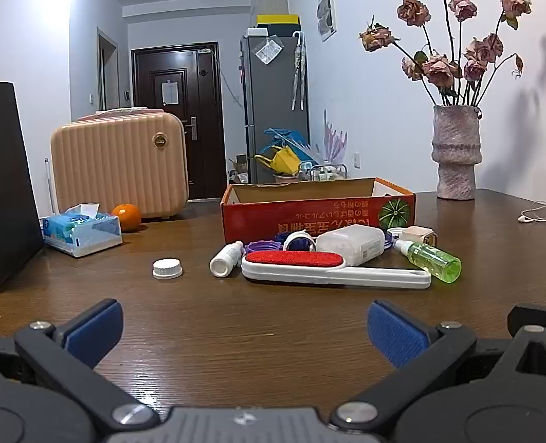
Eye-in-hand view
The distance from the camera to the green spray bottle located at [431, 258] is 0.450 metres.
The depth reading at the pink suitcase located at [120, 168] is 0.770 metres.
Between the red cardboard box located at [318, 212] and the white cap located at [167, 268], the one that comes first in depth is the white cap.
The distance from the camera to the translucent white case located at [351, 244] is 0.492 metres.
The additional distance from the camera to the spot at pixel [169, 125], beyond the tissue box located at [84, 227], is 0.190 metres.
